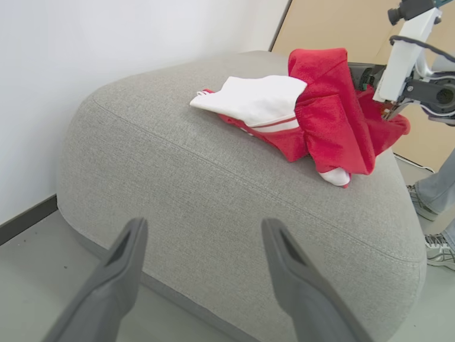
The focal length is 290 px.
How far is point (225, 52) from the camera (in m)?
1.124
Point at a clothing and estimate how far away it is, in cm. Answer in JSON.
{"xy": [335, 117], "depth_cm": 33.0}
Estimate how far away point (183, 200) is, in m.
0.368
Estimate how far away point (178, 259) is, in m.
0.405
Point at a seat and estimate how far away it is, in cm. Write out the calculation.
Position in the image: (216, 205)
Opposite edges: (99, 88), (411, 309)
Size in the image = sqrt((411 - 99)^2 + (309 - 88)^2) = 382 px
Physical size: about 51.0 cm
Distance = focal length * physical size / size in the image = 290 * 51.0 / 382 = 38.7 cm
